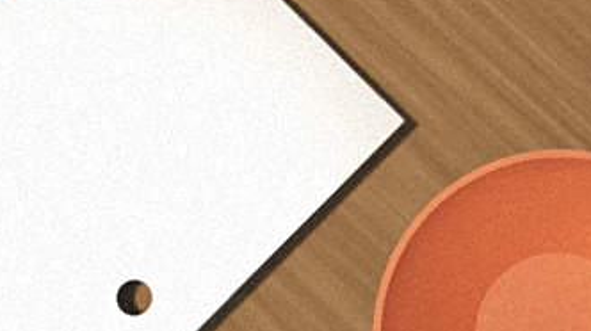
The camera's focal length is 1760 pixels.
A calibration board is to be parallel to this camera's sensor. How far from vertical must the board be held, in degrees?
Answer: 83
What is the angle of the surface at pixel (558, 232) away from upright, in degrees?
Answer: 49
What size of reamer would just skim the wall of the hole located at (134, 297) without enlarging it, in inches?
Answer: 0.3
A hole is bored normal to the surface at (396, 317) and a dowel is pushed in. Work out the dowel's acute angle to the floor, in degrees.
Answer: 35
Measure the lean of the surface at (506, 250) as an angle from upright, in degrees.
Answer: 49
